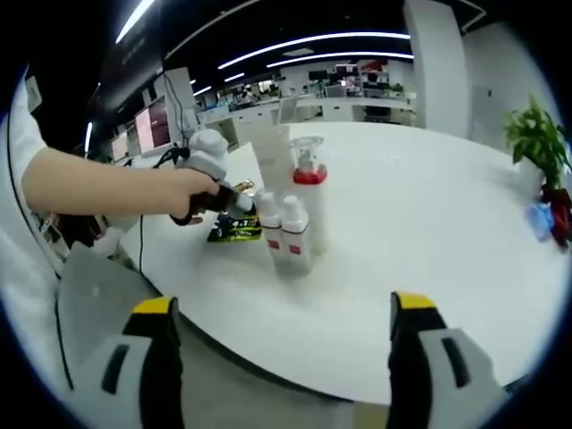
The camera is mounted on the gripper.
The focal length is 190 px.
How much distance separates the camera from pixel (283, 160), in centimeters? Somewhere near 22.6 cm.
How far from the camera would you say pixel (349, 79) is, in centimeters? About 365.4 cm.
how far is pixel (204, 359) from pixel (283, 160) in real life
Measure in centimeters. roughly 29.3 cm
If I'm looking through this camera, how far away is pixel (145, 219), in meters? Approximately 0.492 m.
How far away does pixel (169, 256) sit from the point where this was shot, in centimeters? Its depth is about 33.1 cm.
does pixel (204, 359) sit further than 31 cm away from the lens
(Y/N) N
